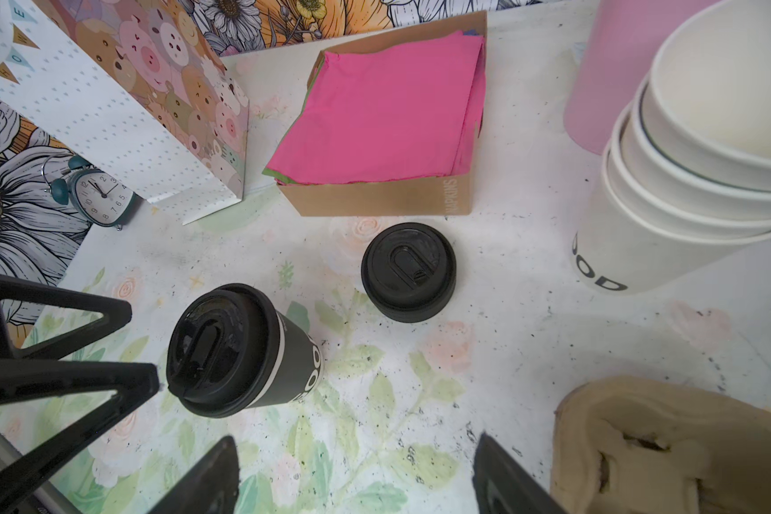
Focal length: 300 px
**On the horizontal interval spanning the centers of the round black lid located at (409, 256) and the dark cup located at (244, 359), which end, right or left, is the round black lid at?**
right

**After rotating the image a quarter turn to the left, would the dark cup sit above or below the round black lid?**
below

